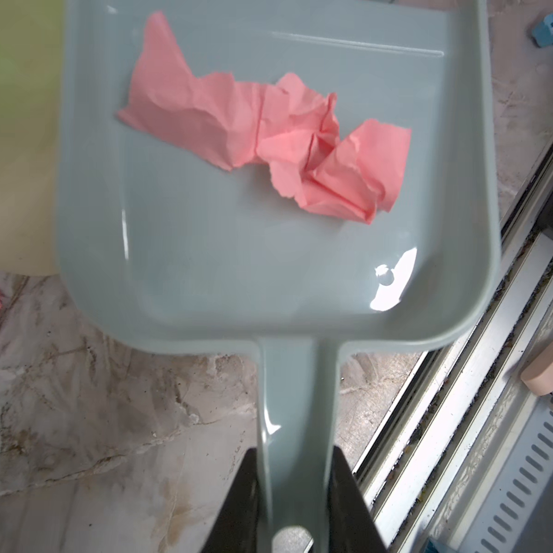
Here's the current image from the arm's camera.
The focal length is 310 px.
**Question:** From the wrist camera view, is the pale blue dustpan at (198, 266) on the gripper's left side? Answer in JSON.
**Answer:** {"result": true}

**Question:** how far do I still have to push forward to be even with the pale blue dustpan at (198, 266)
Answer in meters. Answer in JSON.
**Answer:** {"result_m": 0.03}

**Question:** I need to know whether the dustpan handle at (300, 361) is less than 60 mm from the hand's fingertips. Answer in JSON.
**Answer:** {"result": true}

